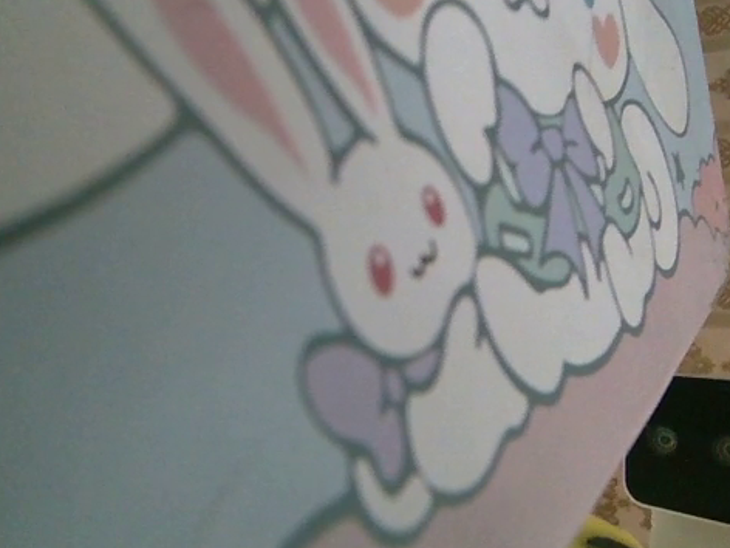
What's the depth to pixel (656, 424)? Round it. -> 19 cm.
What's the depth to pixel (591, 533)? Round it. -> 7 cm.
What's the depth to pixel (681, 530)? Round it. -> 19 cm.
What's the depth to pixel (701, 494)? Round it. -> 18 cm.
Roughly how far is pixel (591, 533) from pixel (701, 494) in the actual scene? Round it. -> 14 cm.
